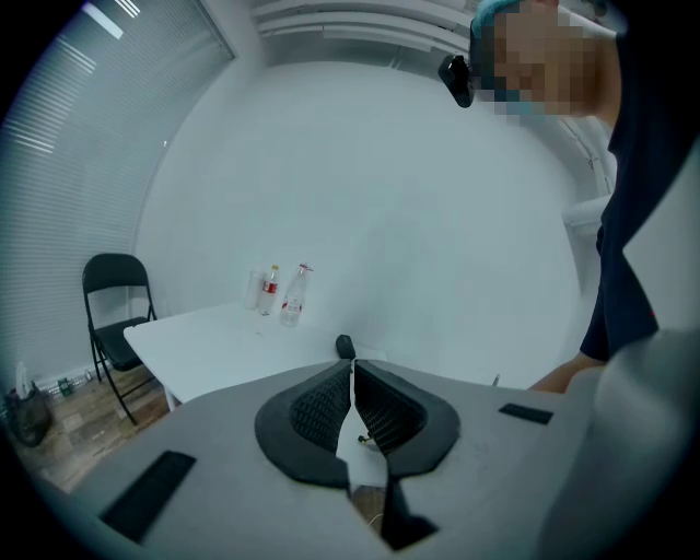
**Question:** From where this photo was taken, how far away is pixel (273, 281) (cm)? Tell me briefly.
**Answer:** Pixel (273, 281) lies at roughly 74.2 centimeters from the camera.

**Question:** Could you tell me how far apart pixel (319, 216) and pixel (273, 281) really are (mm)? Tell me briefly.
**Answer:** In the real scene, pixel (319, 216) and pixel (273, 281) are separated by 386 millimeters, point to point.

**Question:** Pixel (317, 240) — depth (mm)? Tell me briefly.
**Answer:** From the lens, pixel (317, 240) is about 770 millimeters away.

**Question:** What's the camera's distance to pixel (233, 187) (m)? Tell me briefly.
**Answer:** Measured from the camera, pixel (233, 187) is 0.788 meters away.

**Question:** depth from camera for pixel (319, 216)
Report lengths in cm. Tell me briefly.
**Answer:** Measured from the camera, pixel (319, 216) is 76.7 centimeters away.

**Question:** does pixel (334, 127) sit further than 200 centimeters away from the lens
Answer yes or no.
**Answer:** no

